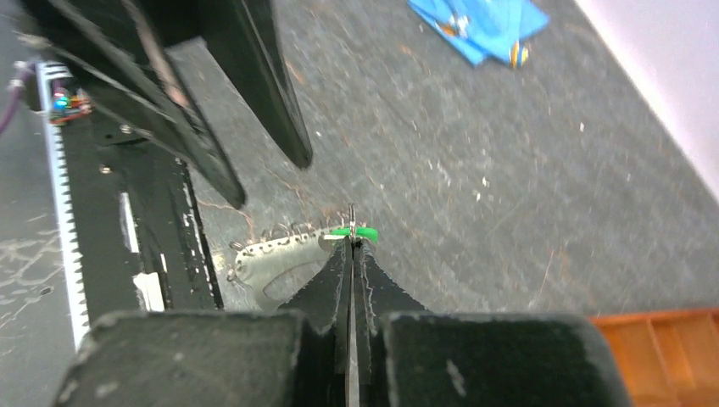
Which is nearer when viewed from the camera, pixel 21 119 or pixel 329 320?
pixel 329 320

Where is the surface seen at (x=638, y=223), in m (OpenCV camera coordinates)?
(0.389, 0.026, 0.504)

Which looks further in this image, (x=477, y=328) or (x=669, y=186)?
(x=669, y=186)

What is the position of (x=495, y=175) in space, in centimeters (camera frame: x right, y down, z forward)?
(18.5, -3.9, 49.1)

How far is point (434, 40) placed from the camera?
0.56 meters

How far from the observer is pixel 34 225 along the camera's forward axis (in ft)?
1.21

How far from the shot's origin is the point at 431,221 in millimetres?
450

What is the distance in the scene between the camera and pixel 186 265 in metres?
0.38

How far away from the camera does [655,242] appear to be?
498 mm

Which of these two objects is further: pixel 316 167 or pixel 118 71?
pixel 316 167

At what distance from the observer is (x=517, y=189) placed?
1.603ft

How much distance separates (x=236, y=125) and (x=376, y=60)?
22.0cm

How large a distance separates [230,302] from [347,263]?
0.30m

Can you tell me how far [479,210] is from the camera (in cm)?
46.7

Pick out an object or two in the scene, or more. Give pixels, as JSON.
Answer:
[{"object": "green-headed key", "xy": [361, 231]}, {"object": "keyring", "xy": [263, 253]}]

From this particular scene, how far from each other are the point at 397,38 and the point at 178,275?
0.44 metres

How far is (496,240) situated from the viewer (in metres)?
0.46

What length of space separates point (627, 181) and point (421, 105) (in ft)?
1.05
